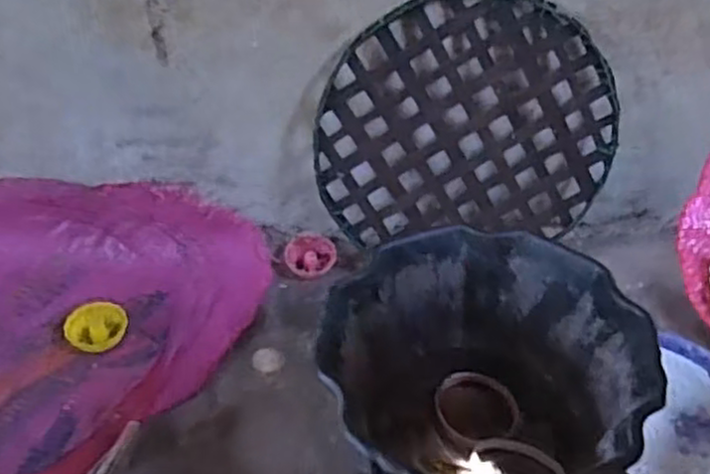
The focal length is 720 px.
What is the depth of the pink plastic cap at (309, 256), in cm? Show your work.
Edges: (281, 256), (337, 256)
True size: about 7.2 cm
Size in the image = 337 - 281 = 56 px
Distance = focal length * true size / size in the image = 720 * 7.2 / 56 = 92.6 cm
